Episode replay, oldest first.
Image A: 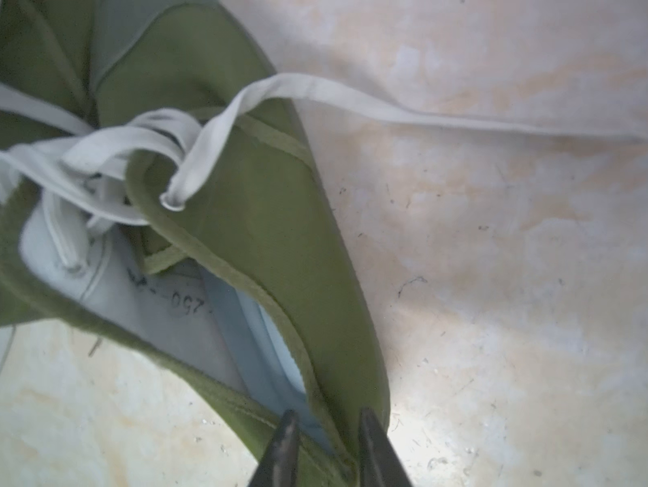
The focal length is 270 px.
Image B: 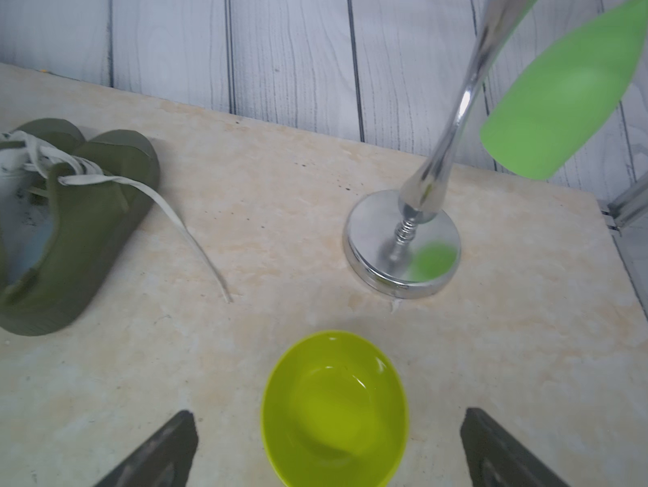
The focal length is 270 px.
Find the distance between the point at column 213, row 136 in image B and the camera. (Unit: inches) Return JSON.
{"answer_in": 17.1}
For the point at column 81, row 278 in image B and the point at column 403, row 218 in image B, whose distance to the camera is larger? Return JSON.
{"answer": "point at column 403, row 218 in image B"}
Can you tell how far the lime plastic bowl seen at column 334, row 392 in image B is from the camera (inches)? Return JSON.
{"answer_in": 9.5}
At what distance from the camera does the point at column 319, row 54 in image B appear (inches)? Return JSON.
{"answer_in": 16.4}
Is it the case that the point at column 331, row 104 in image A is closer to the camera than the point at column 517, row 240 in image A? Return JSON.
{"answer": false}
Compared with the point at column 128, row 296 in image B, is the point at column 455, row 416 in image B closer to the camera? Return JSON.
{"answer": true}
